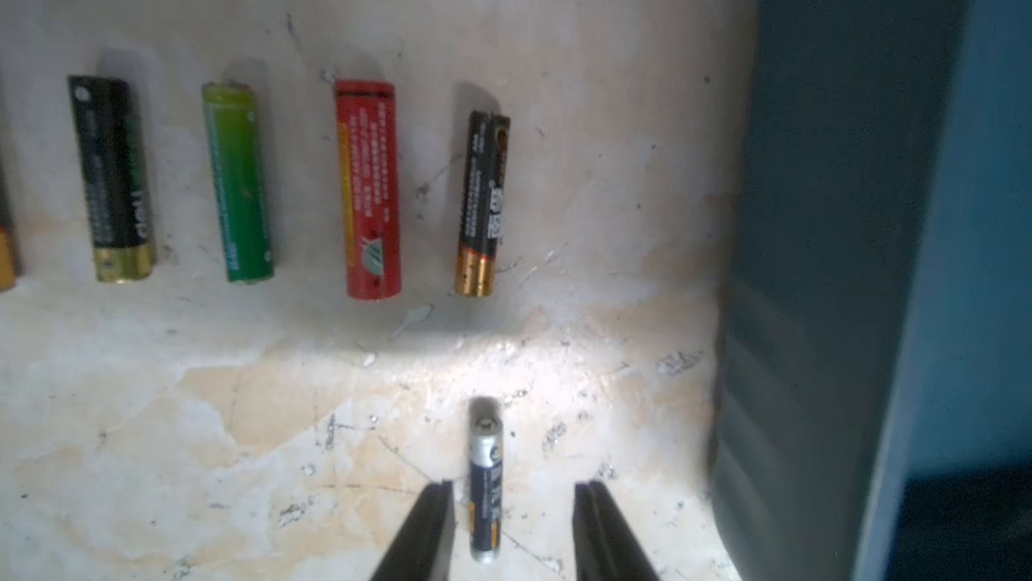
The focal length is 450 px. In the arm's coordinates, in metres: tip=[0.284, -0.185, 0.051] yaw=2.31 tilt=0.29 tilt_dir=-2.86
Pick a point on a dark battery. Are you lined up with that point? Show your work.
Dark battery: pixel (485, 427)
Going straight down, the gripper lands at: (509, 403)
Offset right in the image ≈ -0.007 m
Offset up in the image ≈ -0.003 m
Image right, in the arm's axes = (cos(yaw), sin(yaw)) = (cos(2.31), sin(2.31)) = (-0.674, 0.739)
Image up, in the arm's axes = (-sin(yaw), cos(yaw)) = (-0.739, -0.674)
Move = offset right × image right + offset up × image up = -0.007 × (-0.674, 0.739) + (-0.003) × (-0.739, -0.674) = (0.007, -0.003) m
Target = tip + move = (0.284, -0.185) + (0.007, -0.003) = (0.291, -0.188) m
Distance to move = √(0.007² + (-0.003)²) = 0.008 m
Lined up (within 0.02 m)? 0.008 < 0.02, so yes
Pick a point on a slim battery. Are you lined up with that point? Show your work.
Slim battery: pixel (228, 98)
Going straight down, the gripper lands at: (509, 403)
Offset right in the image ≈ -0.060 m
Offset up in the image ≈ 0.079 m
Image right, in the arm's axes = (cos(yaw), sin(yaw)) = (cos(2.31), sin(2.31)) = (-0.674, 0.739)
Image up, in the arm's axes = (-sin(yaw), cos(yaw)) = (-0.739, -0.674)
Move = offset right × image right + offset up × image up = -0.060 × (-0.674, 0.739) + 0.079 × (-0.739, -0.674) = (-0.018, -0.098) m
Target = tip + move = (0.284, -0.185) + (-0.018, -0.098) = (0.266, -0.283) m
Distance to move = √((-0.018)² + (-0.098)²) = 0.100 m
Lined up (within 0.02 m)? 0.100 ≥ 0.02, so no
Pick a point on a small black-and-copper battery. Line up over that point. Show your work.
Small black-and-copper battery: pixel (490, 125)
Going straight down, the gripper lands at: (509, 403)
Offset right in the image ≈ -0.004 m
Offset up in the image ≈ 0.074 m
Image right, in the arm's axes = (cos(yaw), sin(yaw)) = (cos(2.31), sin(2.31)) = (-0.674, 0.739)
Image up, in the arm's axes = (-sin(yaw), cos(yaw)) = (-0.739, -0.674)
Move = offset right × image right + offset up × image up = -0.004 × (-0.674, 0.739) + 0.074 × (-0.739, -0.674) = (-0.052, -0.053) m
Target = tip + move = (0.284, -0.185) + (-0.052, -0.053) = (0.232, -0.238) m
Distance to move = √((-0.052)² + (-0.053)²) = 0.074 m
Lined up already (within 0.02 m)? 0.074 ≥ 0.02, so no
